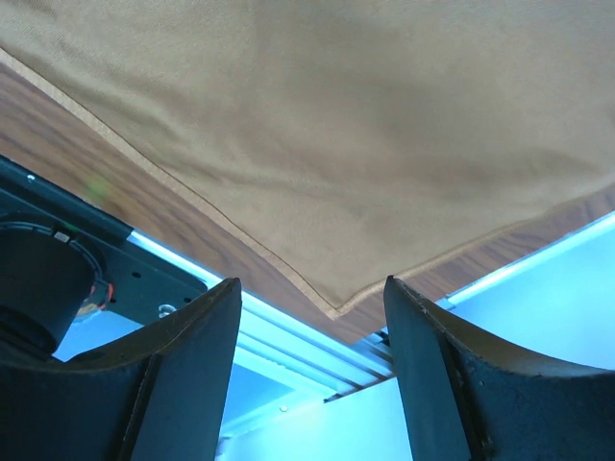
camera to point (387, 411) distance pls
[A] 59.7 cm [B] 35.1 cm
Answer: B
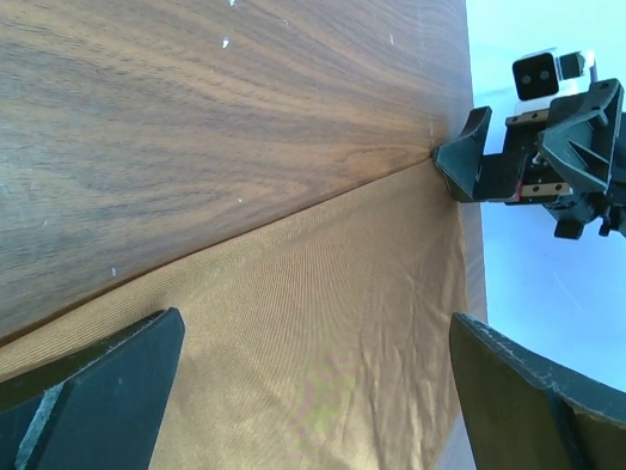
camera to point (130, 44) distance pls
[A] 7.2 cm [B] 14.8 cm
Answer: B
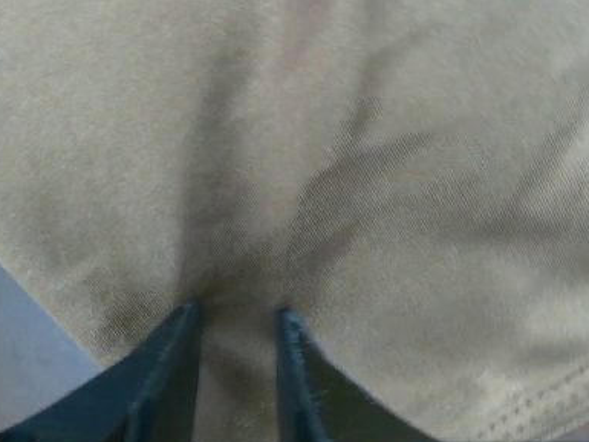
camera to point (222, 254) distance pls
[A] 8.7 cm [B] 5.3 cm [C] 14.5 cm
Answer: C
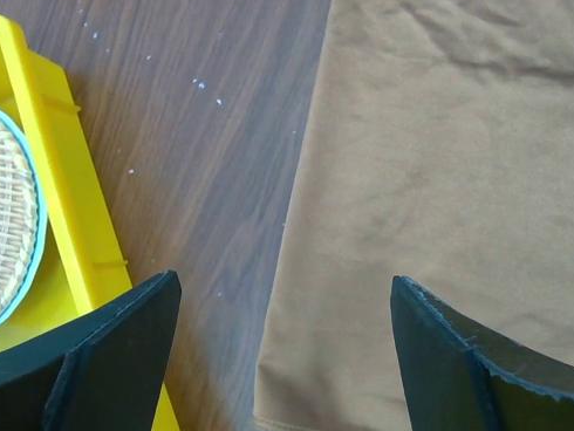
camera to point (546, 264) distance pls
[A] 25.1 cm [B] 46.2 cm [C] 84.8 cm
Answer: A
